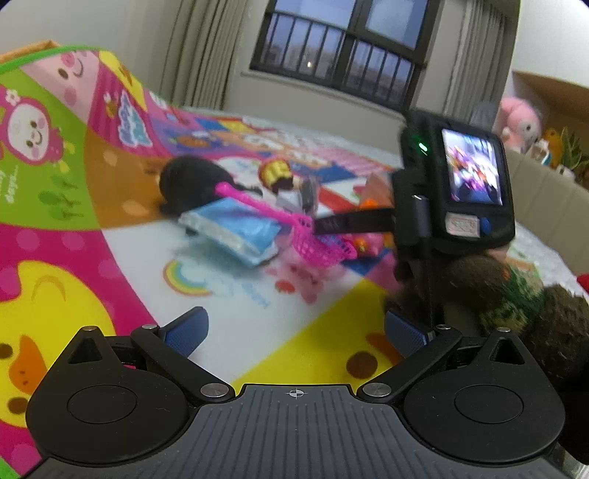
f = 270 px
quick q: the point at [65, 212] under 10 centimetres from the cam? No
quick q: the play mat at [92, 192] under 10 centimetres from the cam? No
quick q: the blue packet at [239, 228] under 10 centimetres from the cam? No
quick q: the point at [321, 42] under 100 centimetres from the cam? No
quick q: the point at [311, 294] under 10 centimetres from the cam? No
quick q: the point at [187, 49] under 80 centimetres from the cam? No
